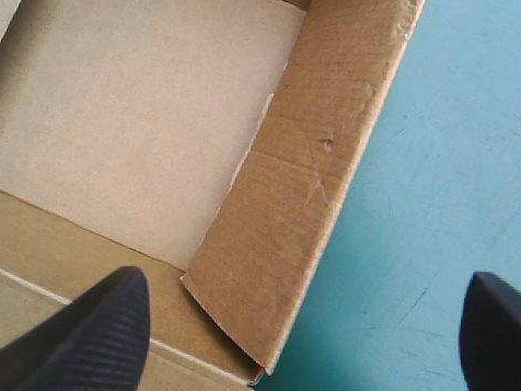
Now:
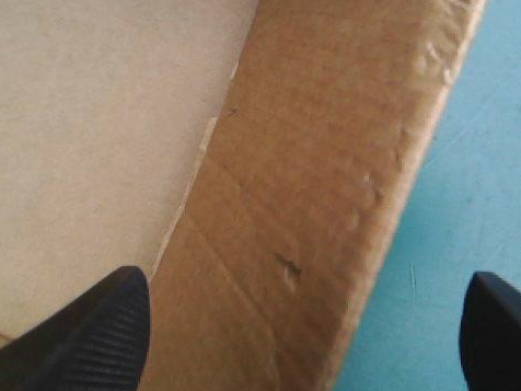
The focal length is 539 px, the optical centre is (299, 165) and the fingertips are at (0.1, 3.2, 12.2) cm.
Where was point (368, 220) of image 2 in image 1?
[369, 103]
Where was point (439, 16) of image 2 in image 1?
[403, 12]
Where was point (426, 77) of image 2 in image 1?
[396, 38]
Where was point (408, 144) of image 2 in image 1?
[389, 67]
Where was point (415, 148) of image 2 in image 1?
[392, 68]
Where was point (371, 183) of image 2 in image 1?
[371, 88]
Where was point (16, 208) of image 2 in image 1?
[130, 156]
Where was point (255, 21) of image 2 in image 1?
[299, 36]
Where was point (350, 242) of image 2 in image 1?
[361, 115]
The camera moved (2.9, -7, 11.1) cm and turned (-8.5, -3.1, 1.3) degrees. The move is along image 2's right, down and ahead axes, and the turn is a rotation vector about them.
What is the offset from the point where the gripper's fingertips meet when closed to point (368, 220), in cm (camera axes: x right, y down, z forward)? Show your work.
Match in image 1: (369, 103)
Lens distortion: small
With the camera's turn undone = (369, 103) rotated by (8.5, 3.1, -1.3) degrees = (399, 17)
Parallax in y = 17 - 220 = -203 px
Pixels from centre = 17 - 165 = -148 px
Depth = (focal length * move down - pixels from centre * move ahead) / parallax = (539 * (-7) - (-148) * 11.1) / (-203) = (-3773 - (-1642.8)) / (-203) = -2130.2 / (-203) = 10.5 cm
Right of the camera = (x - centre x) * depth / focal length = (368 - 299) * 10.5 / 539 = 1.3 cm
Down from the camera = (y - centre y) * depth / focal length = (220 - 165) * 10.5 / 539 = 1.1 cm
Offset = (right, down, depth) - fingertips = (1.3, 1.1, 10.5) - (0.1, 3.2, 12.2) = (1.2, -2.1, -1.7) cm
Is that point where the fingertips would close? no
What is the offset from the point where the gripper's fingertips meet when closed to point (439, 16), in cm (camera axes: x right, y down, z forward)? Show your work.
Match in image 1: (403, 12)
Lens distortion: small
With the camera's turn undone = (403, 12) rotated by (8.5, 3.1, -1.3) degrees = (436, -84)
Parallax in y = -84 - 16 = -100 px
Pixels from centre = -84 - 165 = -249 px
Depth = (focal length * move down - pixels from centre * move ahead) / parallax = (539 * (-7) - (-249) * 11.1) / (-100) = (-3773 - (-2763.9)) / (-100) = -1009.1 / (-100) = 10.1 cm
Right of the camera = (x - centre x) * depth / focal length = (439 - 299) * 10.1 / 539 = 2.6 cm
Down from the camera = (y - centre y) * depth / focal length = (16 - 165) * 10.1 / 539 = -2.8 cm
Offset = (right, down, depth) - fingertips = (2.6, -2.8, 10.1) - (0.1, 3.2, 12.2) = (2.5, -6.0, -2.1) cm
Is that point where the fingertips would close? no
